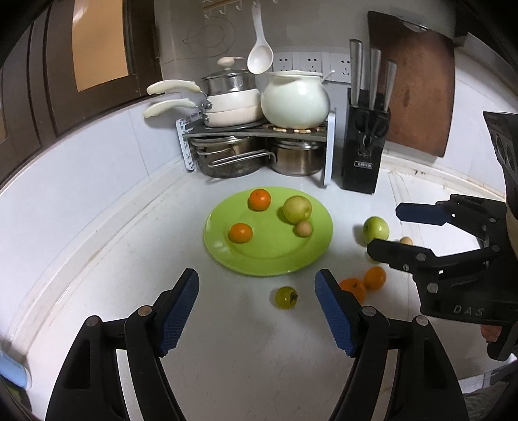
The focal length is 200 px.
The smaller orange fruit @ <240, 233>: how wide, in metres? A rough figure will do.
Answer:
Around 0.04 m
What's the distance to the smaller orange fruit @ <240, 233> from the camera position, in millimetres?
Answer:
Around 312 mm
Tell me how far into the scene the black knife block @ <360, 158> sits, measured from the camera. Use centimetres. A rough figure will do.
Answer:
Around 38 cm
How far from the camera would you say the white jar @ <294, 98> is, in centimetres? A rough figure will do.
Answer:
Around 33 cm
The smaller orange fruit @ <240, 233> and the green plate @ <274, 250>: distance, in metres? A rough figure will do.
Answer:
Around 0.06 m
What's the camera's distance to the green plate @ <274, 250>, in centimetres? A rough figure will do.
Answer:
Around 31 cm
